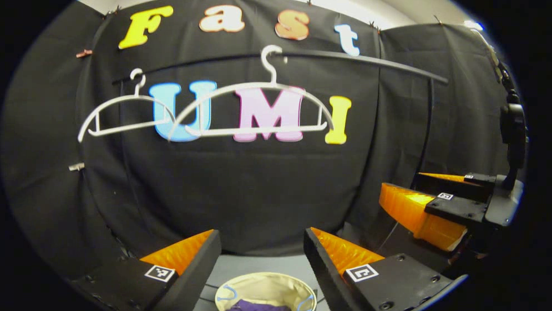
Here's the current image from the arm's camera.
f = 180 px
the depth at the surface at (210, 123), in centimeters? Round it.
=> roughly 78cm
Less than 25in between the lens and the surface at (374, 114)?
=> no
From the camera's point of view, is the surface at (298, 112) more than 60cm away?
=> yes
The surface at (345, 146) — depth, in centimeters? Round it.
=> roughly 98cm
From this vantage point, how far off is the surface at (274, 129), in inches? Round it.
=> roughly 33in
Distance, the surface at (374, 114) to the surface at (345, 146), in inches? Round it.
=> roughly 12in
